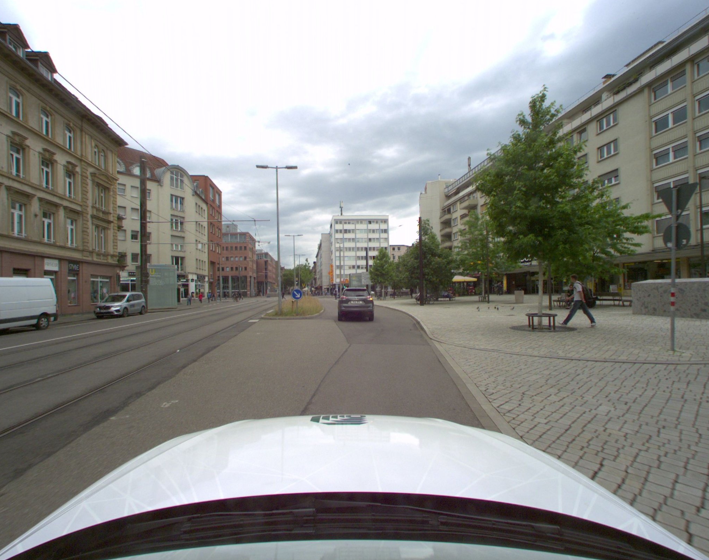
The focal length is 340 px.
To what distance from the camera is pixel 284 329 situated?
1310cm

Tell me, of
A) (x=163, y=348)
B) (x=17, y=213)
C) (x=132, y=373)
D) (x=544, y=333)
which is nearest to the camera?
(x=132, y=373)

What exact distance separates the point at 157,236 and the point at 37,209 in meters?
25.2

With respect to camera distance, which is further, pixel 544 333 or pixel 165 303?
pixel 165 303

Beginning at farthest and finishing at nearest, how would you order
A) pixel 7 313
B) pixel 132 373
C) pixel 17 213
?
1. pixel 17 213
2. pixel 7 313
3. pixel 132 373

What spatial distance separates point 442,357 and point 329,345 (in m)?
2.97

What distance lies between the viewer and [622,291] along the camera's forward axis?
21.6m

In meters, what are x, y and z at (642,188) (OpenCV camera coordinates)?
(24.95, -7.82, 31.37)

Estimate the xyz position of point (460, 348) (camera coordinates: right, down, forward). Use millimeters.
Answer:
(2672, 1739, 8840)

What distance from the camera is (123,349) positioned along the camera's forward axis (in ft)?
28.9

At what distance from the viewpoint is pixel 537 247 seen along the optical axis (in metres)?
11.4

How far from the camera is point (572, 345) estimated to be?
8683 mm

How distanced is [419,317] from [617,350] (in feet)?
33.4

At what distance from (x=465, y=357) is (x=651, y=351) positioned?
4051 mm

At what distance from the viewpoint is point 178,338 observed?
1066 cm

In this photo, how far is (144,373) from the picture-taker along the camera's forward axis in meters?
6.09

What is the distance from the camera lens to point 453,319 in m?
16.7

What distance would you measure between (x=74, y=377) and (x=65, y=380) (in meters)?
0.16

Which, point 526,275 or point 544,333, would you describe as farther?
point 526,275

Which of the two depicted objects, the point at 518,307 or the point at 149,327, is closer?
the point at 149,327

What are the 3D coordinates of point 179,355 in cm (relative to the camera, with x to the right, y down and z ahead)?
(-419, 178, 776)

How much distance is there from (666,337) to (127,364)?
13.3 metres

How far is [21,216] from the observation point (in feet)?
65.1
